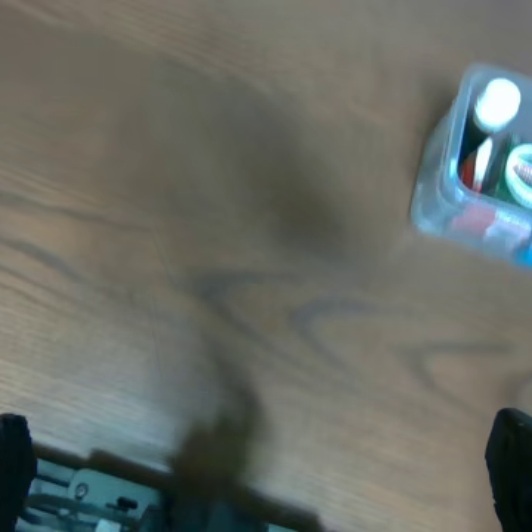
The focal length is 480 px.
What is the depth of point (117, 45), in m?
0.50
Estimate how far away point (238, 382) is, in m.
0.42
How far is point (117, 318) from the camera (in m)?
0.42
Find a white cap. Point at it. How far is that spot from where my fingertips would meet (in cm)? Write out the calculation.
Where the fingertips would meet: at (244, 437), depth ≈ 9.5 cm
White cap: at (500, 101), depth ≈ 39.2 cm
Forward = object depth − fingertip depth = 39.2 − 9.5 = 29.7 cm
Right of the fingertips ≈ 20.7 cm
Down from the fingertips ≈ -17.0 cm
Distance = √(forward² + right² + down²) = √(29.7² + 20.7² + (-17.0)²) = 40.0 cm
